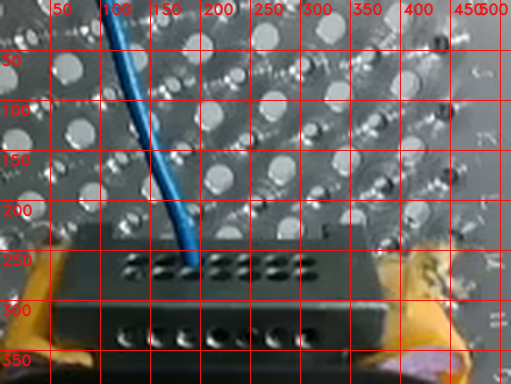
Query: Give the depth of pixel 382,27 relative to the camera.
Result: 10.6 in
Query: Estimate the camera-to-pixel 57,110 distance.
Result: 10.7 in
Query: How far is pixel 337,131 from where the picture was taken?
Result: 10.9 in
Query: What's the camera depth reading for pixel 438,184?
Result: 11.1 in
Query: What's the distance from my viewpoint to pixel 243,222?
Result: 11.2 in
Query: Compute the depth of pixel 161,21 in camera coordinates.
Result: 10.5 in
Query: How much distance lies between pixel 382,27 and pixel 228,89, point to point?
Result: 1.9 in
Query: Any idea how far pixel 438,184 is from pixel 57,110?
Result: 4.8 in
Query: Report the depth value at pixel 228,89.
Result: 10.7 in
